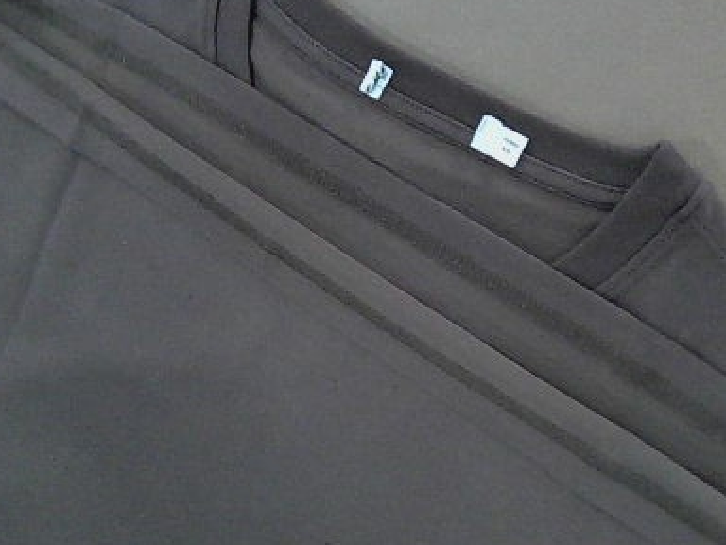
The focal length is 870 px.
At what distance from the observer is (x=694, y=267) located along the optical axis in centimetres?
29.6

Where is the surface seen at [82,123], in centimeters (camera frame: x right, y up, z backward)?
(-11.3, 6.0, -36.4)

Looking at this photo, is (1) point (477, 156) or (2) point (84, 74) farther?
(2) point (84, 74)

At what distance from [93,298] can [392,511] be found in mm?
153

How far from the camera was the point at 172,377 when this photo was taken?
1.219 ft

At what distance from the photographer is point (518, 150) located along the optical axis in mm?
314

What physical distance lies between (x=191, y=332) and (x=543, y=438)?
0.15m

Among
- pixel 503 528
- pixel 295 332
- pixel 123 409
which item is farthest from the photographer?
pixel 123 409

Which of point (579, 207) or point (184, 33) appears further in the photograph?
point (184, 33)

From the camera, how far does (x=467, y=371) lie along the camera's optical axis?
329 mm

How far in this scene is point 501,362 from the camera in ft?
1.06

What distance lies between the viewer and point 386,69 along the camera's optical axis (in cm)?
33.1

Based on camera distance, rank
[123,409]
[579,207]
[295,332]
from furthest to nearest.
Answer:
1. [123,409]
2. [295,332]
3. [579,207]

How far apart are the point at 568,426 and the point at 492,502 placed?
43 mm

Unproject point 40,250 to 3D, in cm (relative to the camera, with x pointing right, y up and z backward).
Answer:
(-13.5, 0.9, -38.1)

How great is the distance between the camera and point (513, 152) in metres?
0.31

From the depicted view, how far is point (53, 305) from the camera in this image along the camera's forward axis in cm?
38.3

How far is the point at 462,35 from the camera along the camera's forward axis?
0.32 m

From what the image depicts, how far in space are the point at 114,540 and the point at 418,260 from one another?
185 mm

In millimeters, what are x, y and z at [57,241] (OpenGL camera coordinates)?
(-127, 13, -378)

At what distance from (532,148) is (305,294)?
0.351ft

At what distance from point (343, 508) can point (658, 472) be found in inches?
4.88

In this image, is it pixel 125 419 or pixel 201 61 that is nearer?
pixel 201 61
